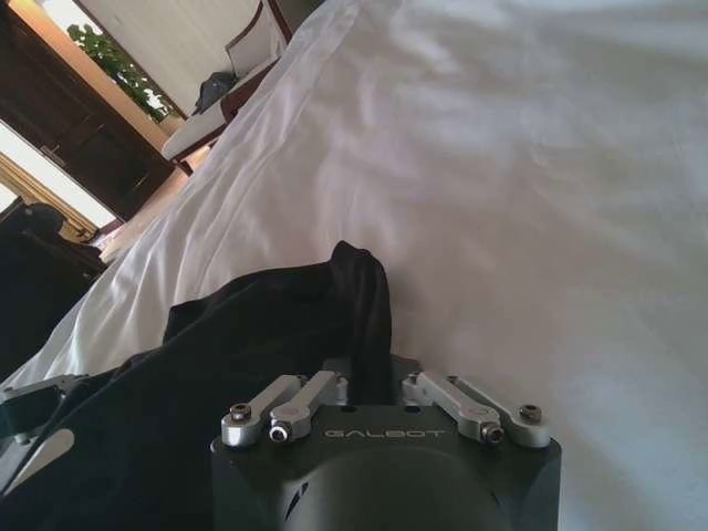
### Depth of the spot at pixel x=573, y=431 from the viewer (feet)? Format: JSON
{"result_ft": 0.5}

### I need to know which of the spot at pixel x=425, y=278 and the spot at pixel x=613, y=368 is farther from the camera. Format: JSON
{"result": "spot at pixel x=425, y=278"}

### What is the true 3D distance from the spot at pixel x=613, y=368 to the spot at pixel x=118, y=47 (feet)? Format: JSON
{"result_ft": 15.6}

